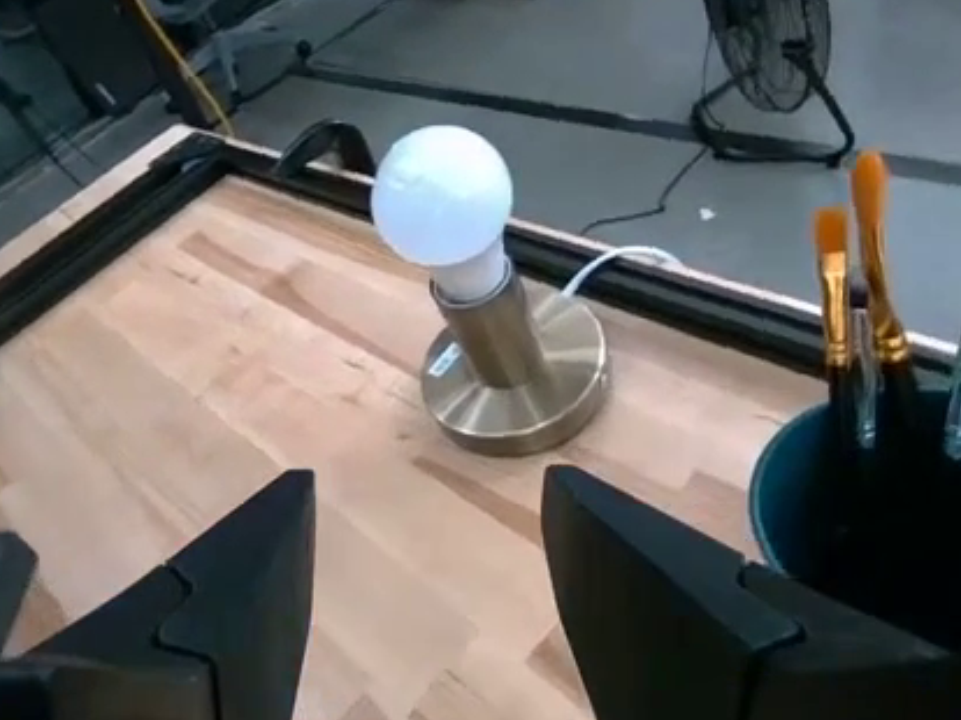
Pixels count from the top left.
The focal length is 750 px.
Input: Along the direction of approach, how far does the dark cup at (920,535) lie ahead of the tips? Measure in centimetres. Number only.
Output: 8.2
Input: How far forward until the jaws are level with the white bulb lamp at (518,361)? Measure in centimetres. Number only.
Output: 24.6
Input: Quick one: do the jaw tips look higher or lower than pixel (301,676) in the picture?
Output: higher
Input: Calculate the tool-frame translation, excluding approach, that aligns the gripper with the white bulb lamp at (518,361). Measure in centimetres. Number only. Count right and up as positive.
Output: [+6.1, -7.1]
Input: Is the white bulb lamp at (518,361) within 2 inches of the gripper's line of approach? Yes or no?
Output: no
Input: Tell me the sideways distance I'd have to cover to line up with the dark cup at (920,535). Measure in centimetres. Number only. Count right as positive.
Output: +14.3
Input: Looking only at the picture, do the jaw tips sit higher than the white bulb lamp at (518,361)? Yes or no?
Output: no
